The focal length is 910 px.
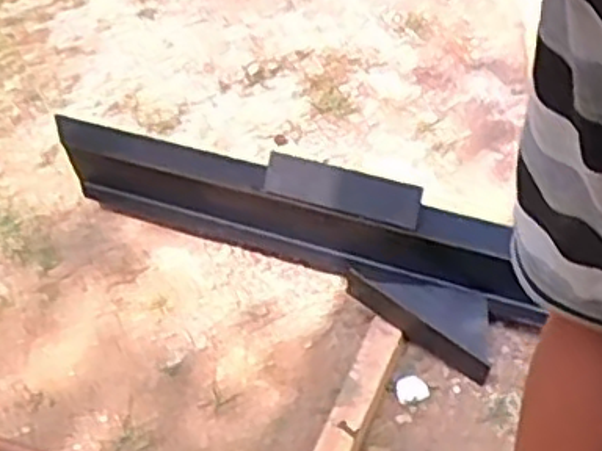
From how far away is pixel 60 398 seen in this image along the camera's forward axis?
64.94 inches

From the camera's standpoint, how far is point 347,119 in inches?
85.72

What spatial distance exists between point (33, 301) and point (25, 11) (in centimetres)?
122.1

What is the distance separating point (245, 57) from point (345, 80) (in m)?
0.287

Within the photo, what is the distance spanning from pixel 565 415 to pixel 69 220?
5.505 ft

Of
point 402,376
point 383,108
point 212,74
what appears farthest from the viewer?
point 212,74

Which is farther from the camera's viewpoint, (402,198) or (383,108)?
(383,108)

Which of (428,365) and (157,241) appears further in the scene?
(157,241)

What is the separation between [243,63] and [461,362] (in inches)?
46.55

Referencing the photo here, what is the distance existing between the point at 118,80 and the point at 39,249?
0.645 metres

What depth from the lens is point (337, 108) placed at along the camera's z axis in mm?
2222

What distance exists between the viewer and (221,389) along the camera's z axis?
5.225 feet

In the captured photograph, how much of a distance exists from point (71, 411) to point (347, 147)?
853 millimetres

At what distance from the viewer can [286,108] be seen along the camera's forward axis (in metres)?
2.215

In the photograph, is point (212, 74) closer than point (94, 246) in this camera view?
No

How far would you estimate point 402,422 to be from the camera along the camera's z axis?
1.485 meters

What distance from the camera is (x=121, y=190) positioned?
189.5 cm

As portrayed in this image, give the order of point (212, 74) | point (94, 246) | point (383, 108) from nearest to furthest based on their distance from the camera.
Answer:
point (94, 246), point (383, 108), point (212, 74)

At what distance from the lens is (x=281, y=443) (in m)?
1.499

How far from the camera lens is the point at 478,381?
1519mm

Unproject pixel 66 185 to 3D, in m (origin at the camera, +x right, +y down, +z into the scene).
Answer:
(-0.529, -0.090, 2.104)

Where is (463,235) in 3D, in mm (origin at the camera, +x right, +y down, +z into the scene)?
(282, 18, 1565)

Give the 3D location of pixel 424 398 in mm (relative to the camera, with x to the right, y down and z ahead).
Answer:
(208, 293, 1517)
